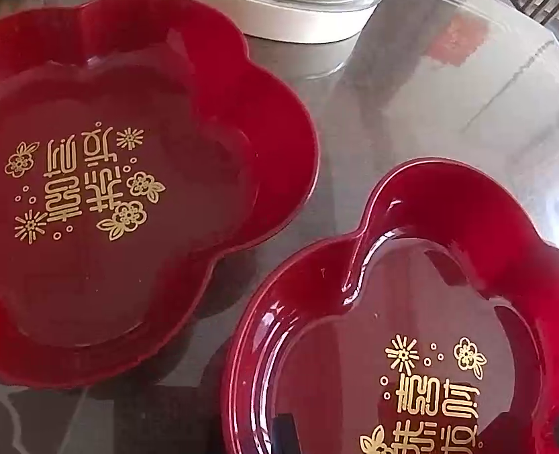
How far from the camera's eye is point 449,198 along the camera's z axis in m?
0.16

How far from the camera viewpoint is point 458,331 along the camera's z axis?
15.9 cm

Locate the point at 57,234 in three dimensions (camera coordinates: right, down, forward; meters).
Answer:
(-0.086, -0.001, 0.146)

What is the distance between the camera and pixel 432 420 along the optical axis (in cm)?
14.0

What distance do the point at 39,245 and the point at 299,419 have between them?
0.12m

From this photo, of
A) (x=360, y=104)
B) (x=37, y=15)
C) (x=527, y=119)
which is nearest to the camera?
(x=37, y=15)

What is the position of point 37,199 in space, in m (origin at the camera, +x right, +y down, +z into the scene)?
(-0.098, -0.016, 0.151)

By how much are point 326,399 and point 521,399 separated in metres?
0.10

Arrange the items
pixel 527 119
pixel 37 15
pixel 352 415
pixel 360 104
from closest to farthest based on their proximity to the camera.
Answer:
pixel 352 415 < pixel 37 15 < pixel 360 104 < pixel 527 119

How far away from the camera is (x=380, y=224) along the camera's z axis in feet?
0.53

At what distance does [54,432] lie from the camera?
4.69 inches

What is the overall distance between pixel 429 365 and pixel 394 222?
0.06 metres

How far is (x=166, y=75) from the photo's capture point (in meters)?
0.18

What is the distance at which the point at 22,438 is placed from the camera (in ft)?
0.38

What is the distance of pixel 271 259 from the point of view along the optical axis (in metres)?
0.17

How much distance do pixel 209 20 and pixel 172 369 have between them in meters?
0.15

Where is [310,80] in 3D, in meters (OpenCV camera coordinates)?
(0.018, -0.085, 0.227)

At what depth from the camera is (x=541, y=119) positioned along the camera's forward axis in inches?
11.59

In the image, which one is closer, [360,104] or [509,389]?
[509,389]

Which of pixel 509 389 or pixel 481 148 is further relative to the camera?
pixel 481 148

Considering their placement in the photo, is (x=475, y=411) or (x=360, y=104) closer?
(x=475, y=411)

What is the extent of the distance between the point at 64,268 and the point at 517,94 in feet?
1.14

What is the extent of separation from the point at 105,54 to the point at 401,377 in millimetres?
195
